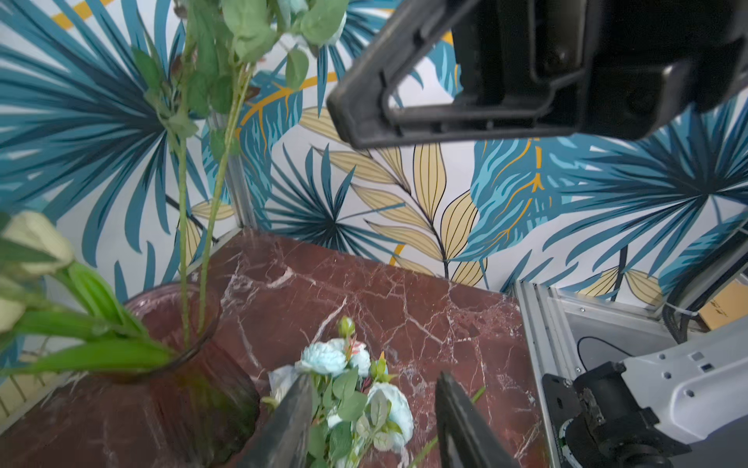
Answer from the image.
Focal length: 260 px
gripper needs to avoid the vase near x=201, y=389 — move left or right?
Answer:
Right
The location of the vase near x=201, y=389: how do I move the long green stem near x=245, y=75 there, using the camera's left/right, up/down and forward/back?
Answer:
Left by 6.1 cm, down by 28.5 cm, forward by 3.1 cm
